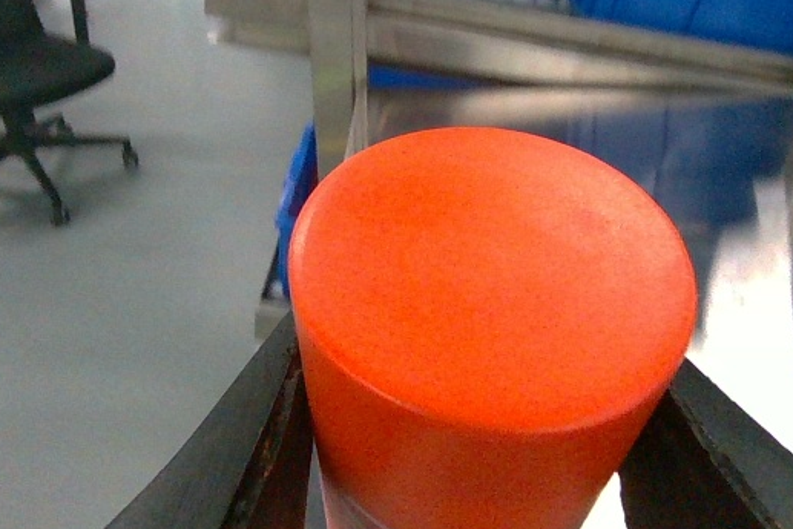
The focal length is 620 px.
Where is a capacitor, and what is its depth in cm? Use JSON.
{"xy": [494, 258], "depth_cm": 6.7}
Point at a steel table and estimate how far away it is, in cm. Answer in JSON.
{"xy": [760, 321], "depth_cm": 39.3}
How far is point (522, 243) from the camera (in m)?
0.07
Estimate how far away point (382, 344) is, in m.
0.06
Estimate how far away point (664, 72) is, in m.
0.74
